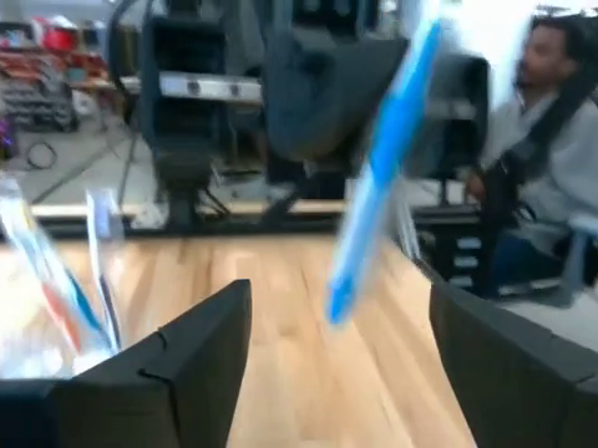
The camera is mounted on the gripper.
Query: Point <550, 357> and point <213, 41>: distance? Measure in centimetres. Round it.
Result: Approximately 20 cm.
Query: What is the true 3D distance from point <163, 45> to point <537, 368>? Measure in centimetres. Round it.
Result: Somewhere around 20 cm.
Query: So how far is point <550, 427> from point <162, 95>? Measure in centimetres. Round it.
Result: Just about 20 cm.
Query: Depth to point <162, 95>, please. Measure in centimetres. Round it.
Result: It's 20 cm away.
